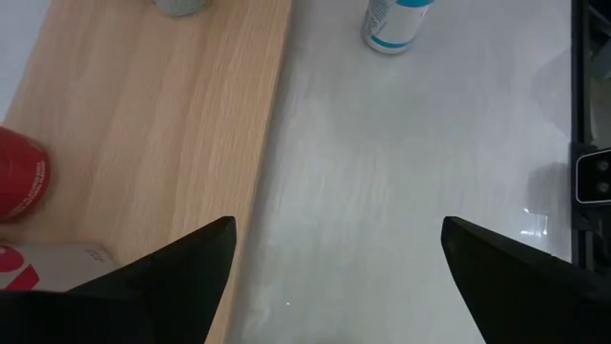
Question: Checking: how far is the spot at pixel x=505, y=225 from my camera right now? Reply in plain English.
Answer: The spot at pixel x=505, y=225 sits 27.2 centimeters from the camera.

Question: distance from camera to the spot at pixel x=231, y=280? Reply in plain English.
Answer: The distance from the camera to the spot at pixel x=231, y=280 is 21.1 centimeters.

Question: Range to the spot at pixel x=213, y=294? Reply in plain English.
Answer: Looking through the camera, the spot at pixel x=213, y=294 is about 8.8 centimeters away.

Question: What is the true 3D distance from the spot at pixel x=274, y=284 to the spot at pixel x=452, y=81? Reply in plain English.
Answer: A straight line from the spot at pixel x=274, y=284 to the spot at pixel x=452, y=81 would be 25.1 centimeters long.

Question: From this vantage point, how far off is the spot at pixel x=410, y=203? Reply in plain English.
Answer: In this image, the depth of the spot at pixel x=410, y=203 is roughly 27.3 centimeters.

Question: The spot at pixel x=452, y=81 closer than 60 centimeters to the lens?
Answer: Yes.

